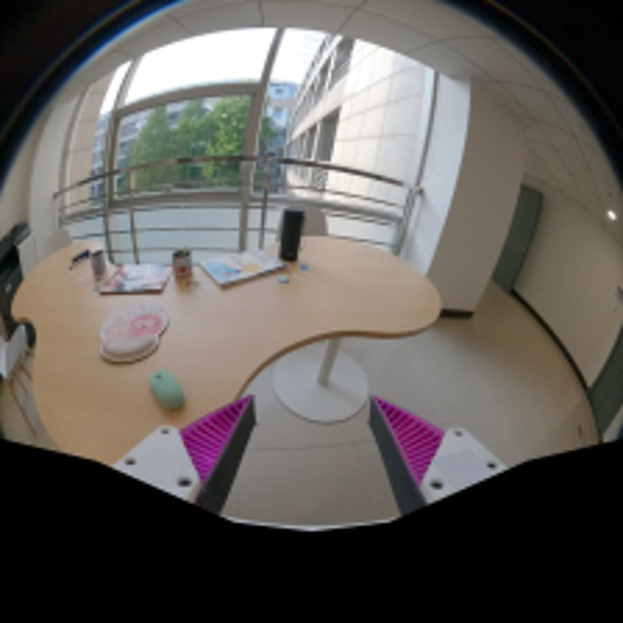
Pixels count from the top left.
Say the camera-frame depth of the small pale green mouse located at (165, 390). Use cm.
37.4 cm
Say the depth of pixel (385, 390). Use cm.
146.2 cm
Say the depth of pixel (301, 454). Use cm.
104.9 cm
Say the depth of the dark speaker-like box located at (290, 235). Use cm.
91.6 cm
